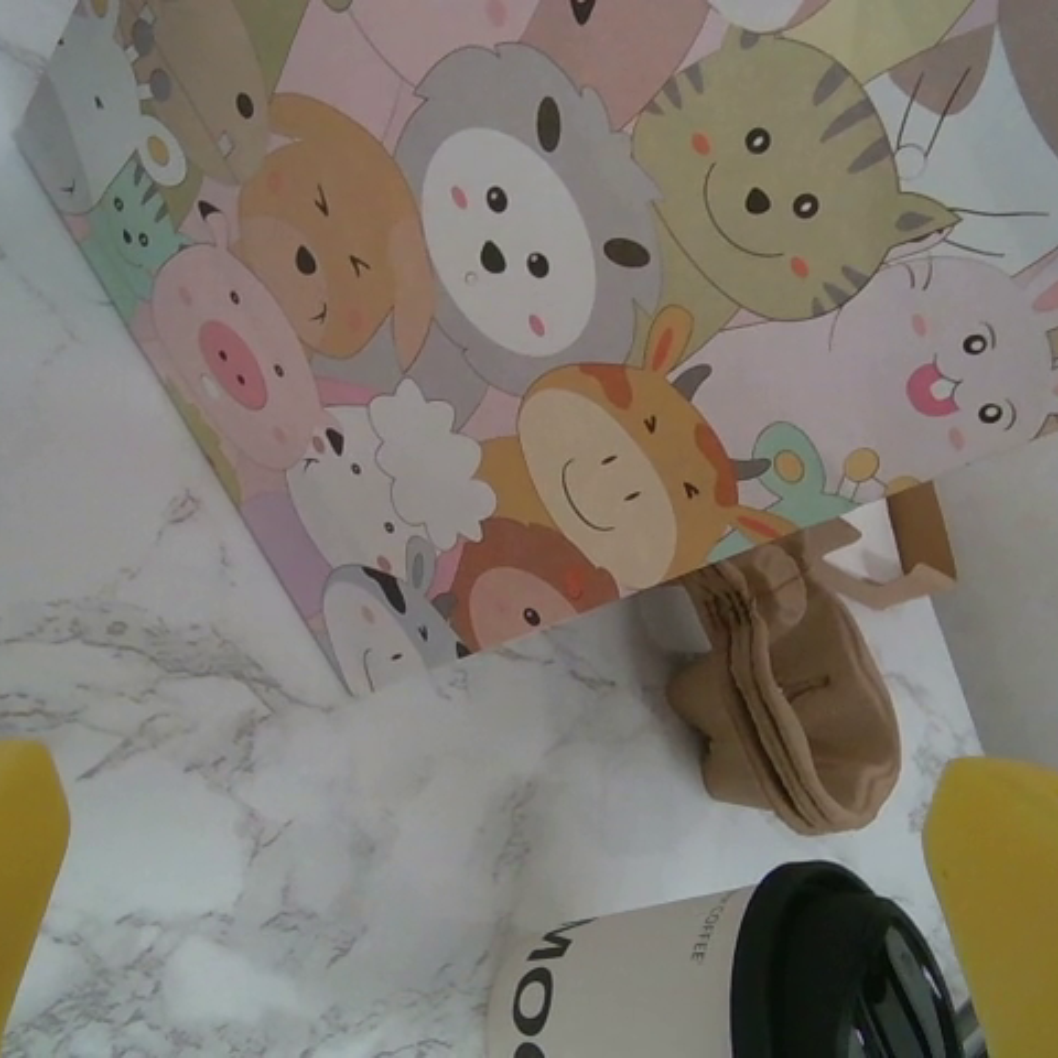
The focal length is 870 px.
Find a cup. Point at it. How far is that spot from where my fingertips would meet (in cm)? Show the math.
Where the fingertips would meet: at (497, 794), depth ≈ 9.5 cm
Cup: at (803, 964), depth ≈ 20.8 cm
Ahead = object depth − fingertip depth = 20.8 − 9.5 = 11.3 cm
Right of the fingertips ≈ 7.6 cm
Down from the fingertips ≈ 7.7 cm
Total distance = √(ahead² + right² + down²) = √(11.3² + 7.6² + 7.7²) = 15.6 cm
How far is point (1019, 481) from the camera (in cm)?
72.6
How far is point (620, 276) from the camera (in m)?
0.179
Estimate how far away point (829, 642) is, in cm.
41.7
